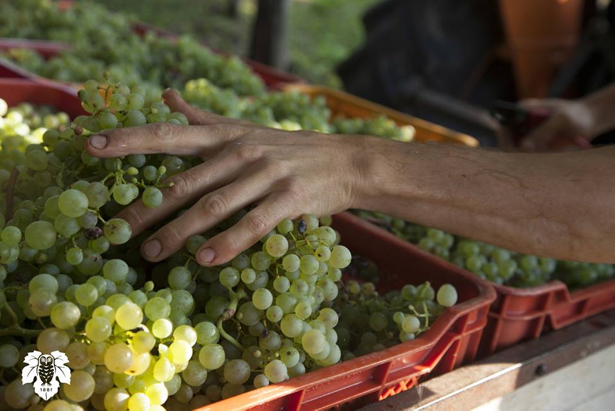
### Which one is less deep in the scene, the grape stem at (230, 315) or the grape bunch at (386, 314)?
the grape stem

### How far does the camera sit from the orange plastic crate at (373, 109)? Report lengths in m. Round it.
1.25 m

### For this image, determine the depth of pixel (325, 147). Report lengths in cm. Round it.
74 cm

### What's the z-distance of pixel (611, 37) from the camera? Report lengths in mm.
1506 mm

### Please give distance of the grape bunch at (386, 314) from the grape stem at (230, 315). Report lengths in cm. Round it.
15 cm

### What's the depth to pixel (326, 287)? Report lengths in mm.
693 mm

